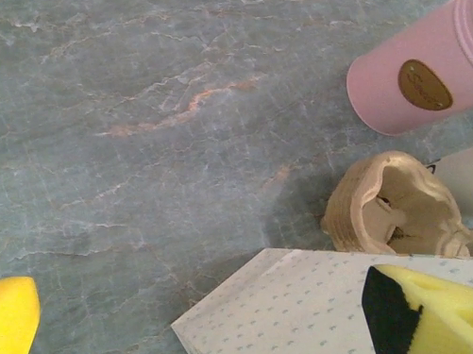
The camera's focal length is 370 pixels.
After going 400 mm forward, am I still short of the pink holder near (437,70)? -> No.
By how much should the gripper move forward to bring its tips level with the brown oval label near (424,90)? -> About 271 mm.
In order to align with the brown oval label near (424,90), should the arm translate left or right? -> Right.
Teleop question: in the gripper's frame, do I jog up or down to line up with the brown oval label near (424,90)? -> Down.
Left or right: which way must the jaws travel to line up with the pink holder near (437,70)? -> Right.
